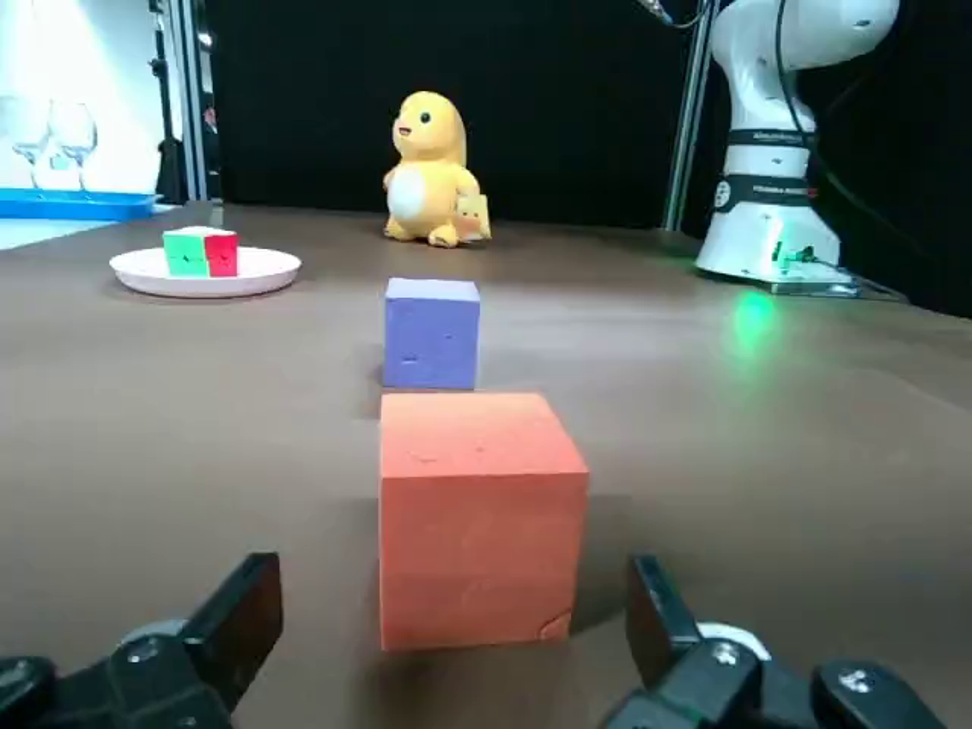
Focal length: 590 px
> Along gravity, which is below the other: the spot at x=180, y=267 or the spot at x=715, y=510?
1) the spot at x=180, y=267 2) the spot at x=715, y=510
2) the spot at x=715, y=510
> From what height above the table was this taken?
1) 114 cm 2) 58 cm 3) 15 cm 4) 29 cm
3) 15 cm
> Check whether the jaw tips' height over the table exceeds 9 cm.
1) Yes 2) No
2) No
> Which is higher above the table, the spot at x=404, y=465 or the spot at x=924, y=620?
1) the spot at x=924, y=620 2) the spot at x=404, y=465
2) the spot at x=404, y=465
